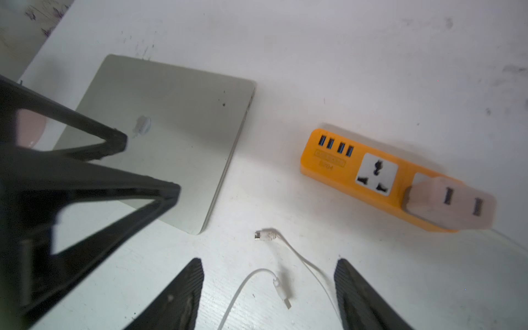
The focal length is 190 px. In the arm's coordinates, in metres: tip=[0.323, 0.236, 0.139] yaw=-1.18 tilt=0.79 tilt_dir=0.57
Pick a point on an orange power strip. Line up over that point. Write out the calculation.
Orange power strip: at (373, 175)
Where the gripper would land: (284, 246)
Offset right in the picture ≈ 0.095 m
Offset up in the picture ≈ 0.069 m
Picture right, in the arm's axes = (cos(yaw), sin(yaw)) = (cos(-1.18), sin(-1.18)) = (0.381, -0.925)
Picture up, in the arm's axes = (-sin(yaw), cos(yaw)) = (0.925, 0.381)
Move = offset right × picture right + offset up × picture up = 0.095 × (0.381, -0.925) + 0.069 × (0.925, 0.381) = (0.100, -0.062) m
New position = tip + move = (0.323, 0.236) + (0.100, -0.062) = (0.423, 0.174) m
Distance to move = √(0.100² + (-0.062)²) = 0.118 m
Lined up before moving (within 0.02 m)? 0.118 ≥ 0.02, so no
